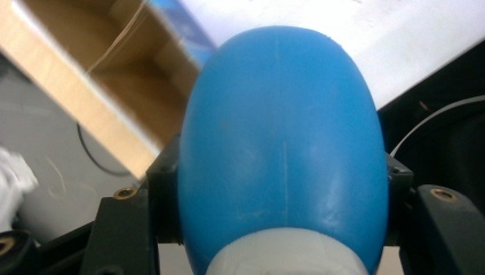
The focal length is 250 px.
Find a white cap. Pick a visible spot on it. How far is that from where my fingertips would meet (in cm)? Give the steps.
Where the fingertips would meet: at (265, 151), depth ≈ 11.2 cm
White cap: at (278, 251), depth ≈ 5.4 cm
Ahead = object depth - fingertip depth = 5.4 - 11.2 = -5.8 cm
Right of the fingertips ≈ -0.3 cm
Down from the fingertips ≈ 1.8 cm
Straight-line distance = sqrt(ahead^2 + right^2 + down^2) = sqrt((-5.8)^2 + (-0.3)^2 + 1.8^2) = 6.1 cm
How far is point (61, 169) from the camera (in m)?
1.316
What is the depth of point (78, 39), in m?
0.266
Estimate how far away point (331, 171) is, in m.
0.062
